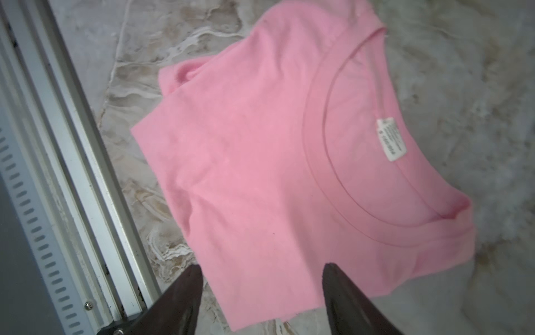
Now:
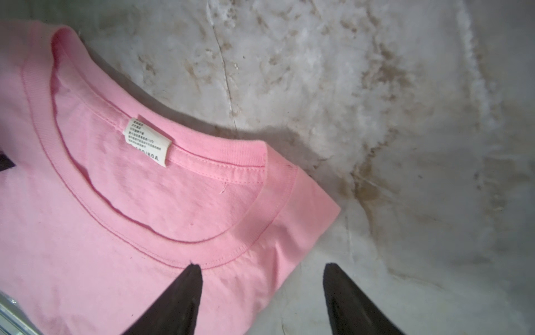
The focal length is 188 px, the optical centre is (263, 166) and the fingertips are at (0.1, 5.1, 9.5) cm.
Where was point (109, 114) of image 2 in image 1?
[378, 102]
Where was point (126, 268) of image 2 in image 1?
[300, 199]
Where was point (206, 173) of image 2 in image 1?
[415, 186]
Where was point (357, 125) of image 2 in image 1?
[504, 223]
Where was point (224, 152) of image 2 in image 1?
[436, 184]
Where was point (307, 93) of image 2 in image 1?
[493, 187]
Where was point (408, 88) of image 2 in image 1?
out of view
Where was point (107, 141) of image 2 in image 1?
[364, 114]
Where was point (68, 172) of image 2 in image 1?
[314, 107]
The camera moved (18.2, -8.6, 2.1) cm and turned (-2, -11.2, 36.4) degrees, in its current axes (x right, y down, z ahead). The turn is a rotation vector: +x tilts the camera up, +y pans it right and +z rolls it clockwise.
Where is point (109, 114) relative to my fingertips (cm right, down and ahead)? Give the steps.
In image 1: (378, 102)
Lens distortion: small
With the camera's turn undone = (378, 102) rotated by (2, 11.2, -36.4) degrees = (360, 10)
Disparity in x = 360 - 109 = 251 px
Pixels from centre = 360 - 263 = 97 px
Depth = (focal length * move right - pixels from centre * move ahead) / disparity = (188 * 18.2 - 97 * 2.1) / 251 = (3421.6 - 203.7) / 251 = 3217.9 / 251 = 12.8 cm
Right of the camera ≈ -10.6 cm
Down from the camera ≈ -3.3 cm
Offset = (right, down, depth) - fingertips = (-10.6, -3.3, 12.8) - (0.1, 5.1, 9.5) = (-10.7, -8.4, 3.3) cm
Would the fingertips close on that exact spot? no
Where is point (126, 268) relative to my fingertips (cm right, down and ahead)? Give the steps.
In image 1: (300, 199)
Lens distortion: small
With the camera's turn undone = (300, 199) rotated by (2, 11.2, -36.4) degrees = (349, 153)
Disparity in x = 349 - 126 = 223 px
Pixels from centre = 349 - 263 = 86 px
Depth = (focal length * move right - pixels from centre * move ahead) / disparity = (188 * 18.2 - 86 * 2.1) / 223 = (3421.6 - 180.6) / 223 = 3241 / 223 = 14.5 cm
Right of the camera ≈ -10.7 cm
Down from the camera ≈ 7.4 cm
Offset = (right, down, depth) - fingertips = (-10.7, 7.4, 14.5) - (0.1, 5.1, 9.5) = (-10.8, 2.3, 5.0) cm
Would the fingertips close on that exact spot? no
